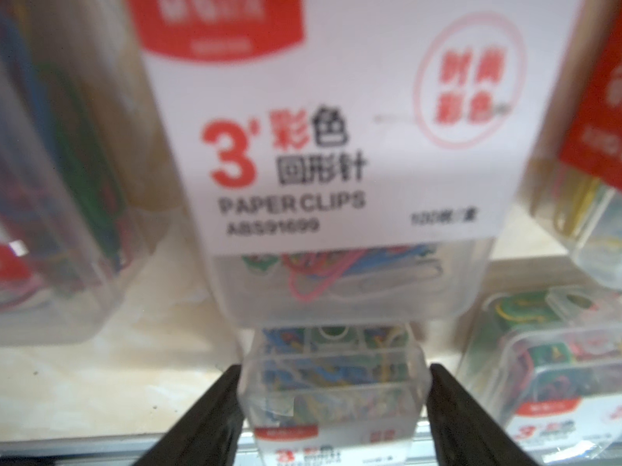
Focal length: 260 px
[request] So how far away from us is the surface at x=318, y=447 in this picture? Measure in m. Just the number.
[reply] 0.081
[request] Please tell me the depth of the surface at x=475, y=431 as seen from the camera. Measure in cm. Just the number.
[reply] 6.2
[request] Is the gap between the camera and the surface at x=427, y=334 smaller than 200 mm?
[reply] Yes.
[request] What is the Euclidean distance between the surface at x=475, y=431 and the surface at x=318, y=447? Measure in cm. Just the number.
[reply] 4.5
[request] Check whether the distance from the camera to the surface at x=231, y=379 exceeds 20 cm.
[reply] No.
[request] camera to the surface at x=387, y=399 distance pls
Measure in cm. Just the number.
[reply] 7.3
